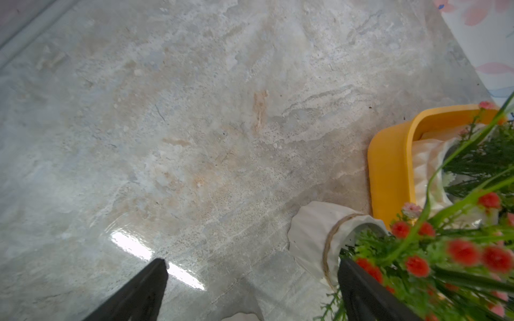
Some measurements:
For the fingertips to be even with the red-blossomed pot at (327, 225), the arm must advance 0.076 m.
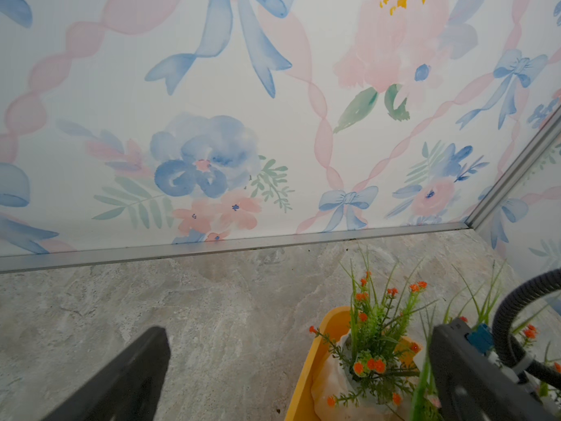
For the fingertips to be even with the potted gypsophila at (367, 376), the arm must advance 0.087 m.
